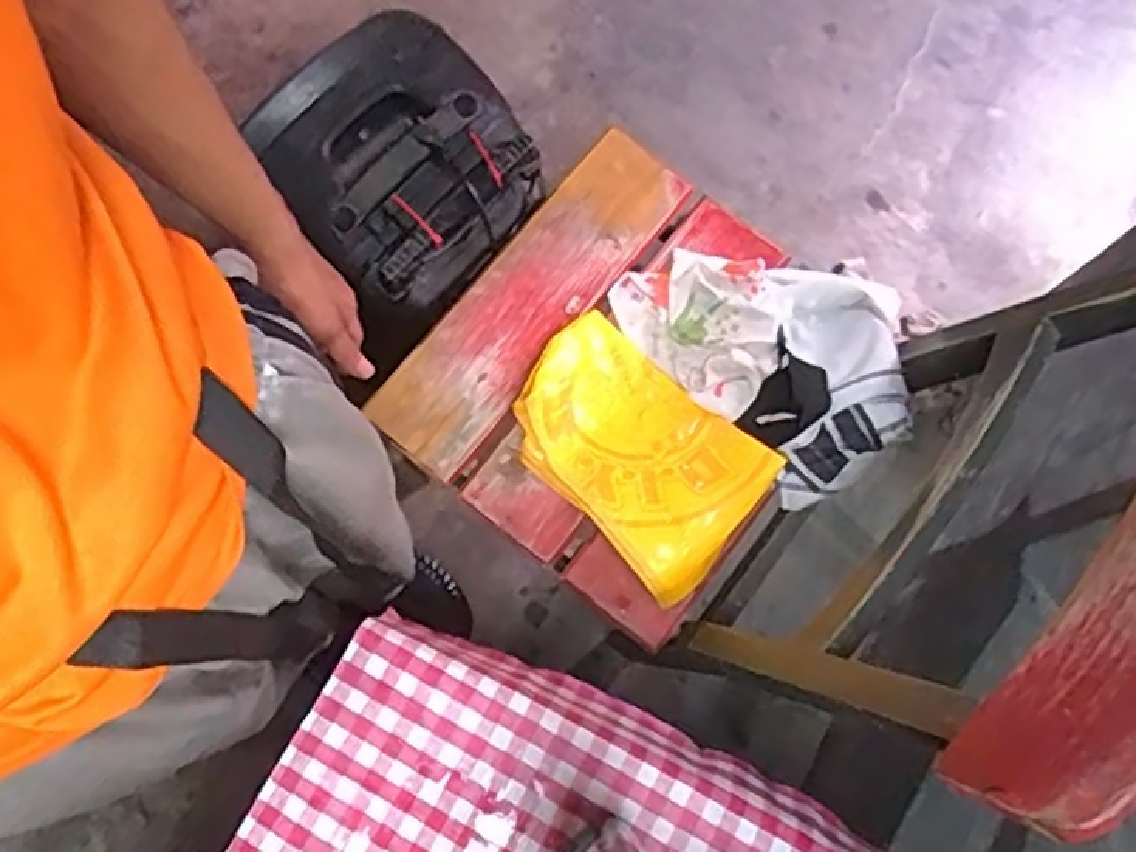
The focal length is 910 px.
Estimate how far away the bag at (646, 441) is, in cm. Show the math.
Edge pixels: (528, 374), (733, 535)
True size ≈ 24.8 cm
Apparent size = sqrt((733 - 528)^2 + (535 - 374)^2) = 261 px
Distance = focal length * true size / apparent size = 910 * 24.8 / 261 = 86.5 cm
